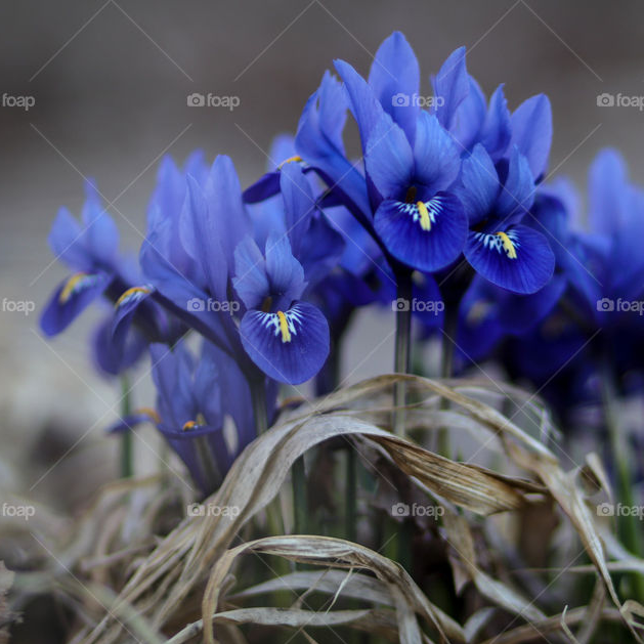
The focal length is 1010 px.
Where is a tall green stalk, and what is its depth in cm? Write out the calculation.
Position in the image: (623, 482)
Edges: (604, 366), (641, 601)
Size in pixels = √((641 - 604)² + (601 - 366)²) = 238 px
True size ≈ 5.9 cm
Distance = focal length × true size / size in pixels = 1010 × 5.9 / 238 = 25.0 cm
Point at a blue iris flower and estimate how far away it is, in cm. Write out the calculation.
Position in the image: (408, 160)
Edges: (379, 49), (434, 270)
Size in pixels = √((434 - 379)² + (270 - 49)²) = 228 px
True size ≈ 4.6 cm
Distance = focal length × true size / size in pixels = 1010 × 4.6 / 228 = 20.4 cm
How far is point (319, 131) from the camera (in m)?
0.214
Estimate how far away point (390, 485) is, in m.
0.219
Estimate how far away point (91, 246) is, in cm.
23.4
